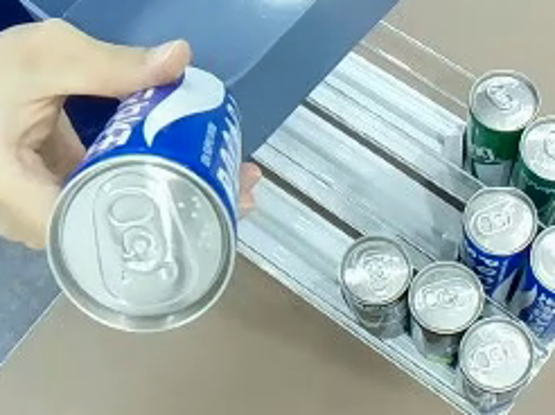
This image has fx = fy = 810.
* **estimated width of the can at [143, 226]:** 0.048 metres
